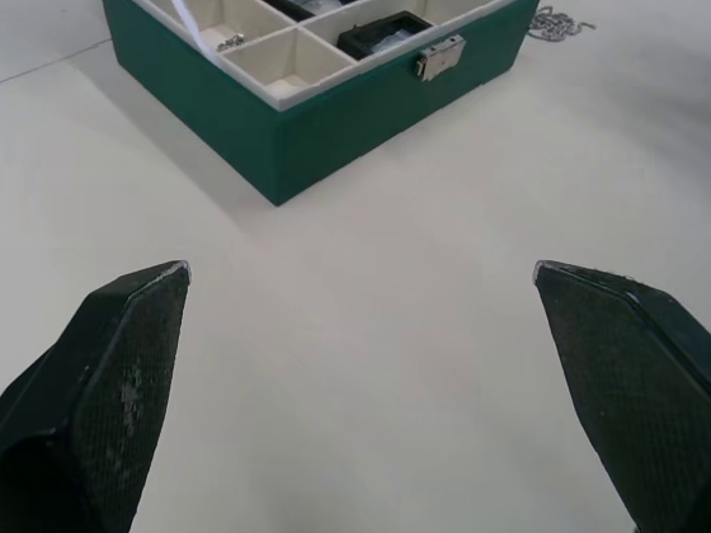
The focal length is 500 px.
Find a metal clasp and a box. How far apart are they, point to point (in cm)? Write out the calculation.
Metal clasp: pixel (442, 56), depth ~ 26.6 cm
Box: pixel (290, 108), depth ~ 21.8 cm
Gap across the image ~ 8.8 cm
Depth gap = 26.6 - 21.8 = 4.8 cm
Total distance = sqrt(gap across the image**2 + depth gap**2) = sqrt(8.8**2 + 4.8**2) = 10.0 cm
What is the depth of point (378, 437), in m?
0.184
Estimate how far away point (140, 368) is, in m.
0.074
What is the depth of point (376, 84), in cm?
24.7
